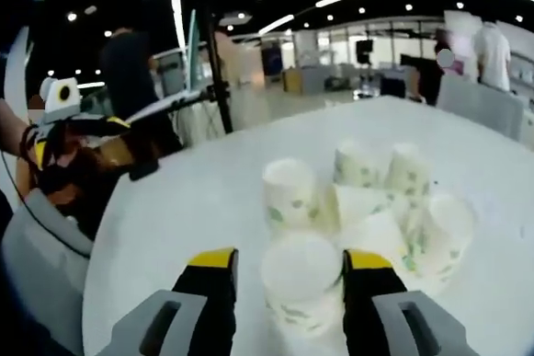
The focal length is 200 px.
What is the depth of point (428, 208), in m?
0.129
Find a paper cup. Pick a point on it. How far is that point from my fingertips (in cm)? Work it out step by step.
Where the fingertips would meet: at (305, 244), depth ≈ 12.8 cm
Paper cup: at (357, 162), depth ≈ 21.5 cm
Forward = object depth - fingertip depth = 21.5 - 12.8 = 8.7 cm
Right of the fingertips ≈ 6.7 cm
Down from the fingertips ≈ -5.8 cm
Distance = √(forward² + right² + down²) = √(8.7² + 6.7² + (-5.8)²) = 12.4 cm
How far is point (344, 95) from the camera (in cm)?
466.1
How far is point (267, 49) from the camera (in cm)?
481.5
